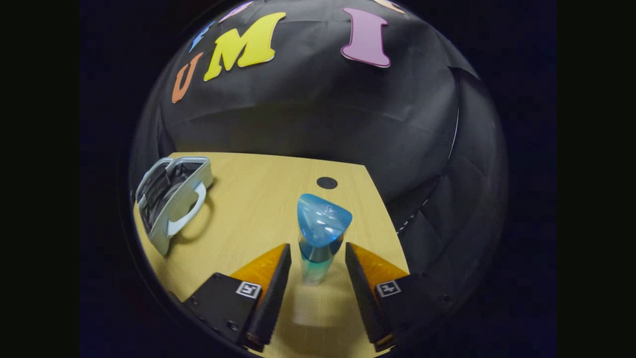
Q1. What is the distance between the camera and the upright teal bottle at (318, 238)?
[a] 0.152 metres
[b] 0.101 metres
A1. [b] 0.101 metres

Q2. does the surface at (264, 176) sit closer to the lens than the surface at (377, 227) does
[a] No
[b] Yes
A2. [a] No

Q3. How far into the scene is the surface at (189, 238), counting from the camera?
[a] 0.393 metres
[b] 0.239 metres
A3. [b] 0.239 metres

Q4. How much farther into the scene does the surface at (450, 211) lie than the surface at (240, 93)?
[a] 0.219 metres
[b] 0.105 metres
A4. [b] 0.105 metres

